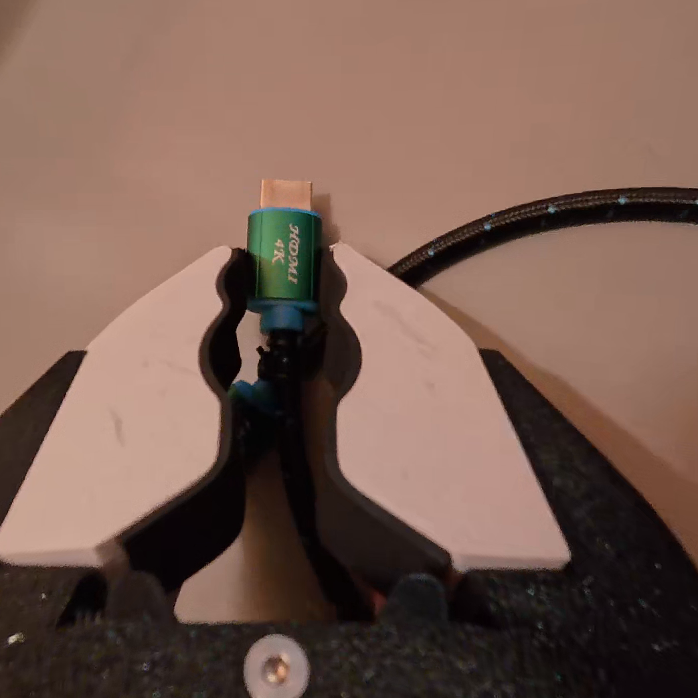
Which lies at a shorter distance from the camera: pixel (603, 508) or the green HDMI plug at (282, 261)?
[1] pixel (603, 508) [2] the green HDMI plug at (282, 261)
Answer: [1]
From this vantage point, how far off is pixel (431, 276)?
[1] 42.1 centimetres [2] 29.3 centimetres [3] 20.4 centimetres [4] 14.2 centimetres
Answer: [4]
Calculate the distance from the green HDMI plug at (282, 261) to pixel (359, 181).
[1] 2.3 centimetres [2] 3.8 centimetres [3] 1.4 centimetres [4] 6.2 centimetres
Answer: [2]
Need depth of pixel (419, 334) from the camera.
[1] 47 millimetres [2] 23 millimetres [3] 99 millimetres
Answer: [3]
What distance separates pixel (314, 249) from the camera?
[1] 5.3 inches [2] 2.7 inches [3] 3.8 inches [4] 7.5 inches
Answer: [1]
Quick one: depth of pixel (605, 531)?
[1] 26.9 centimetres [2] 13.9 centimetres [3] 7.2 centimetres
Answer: [3]
